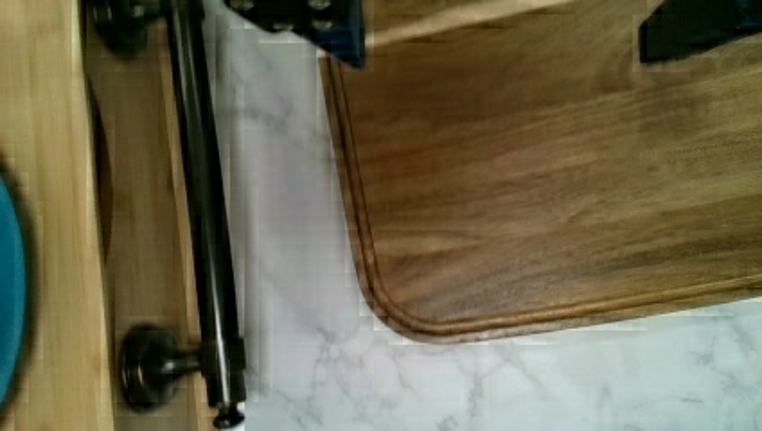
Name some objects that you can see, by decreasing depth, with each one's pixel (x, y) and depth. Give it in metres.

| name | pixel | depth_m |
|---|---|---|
| wooden cutting board | [525, 173] | 0.382 |
| black metal bar | [221, 342] | 0.312 |
| wooden drawer | [90, 155] | 0.295 |
| blue plate | [13, 277] | 0.261 |

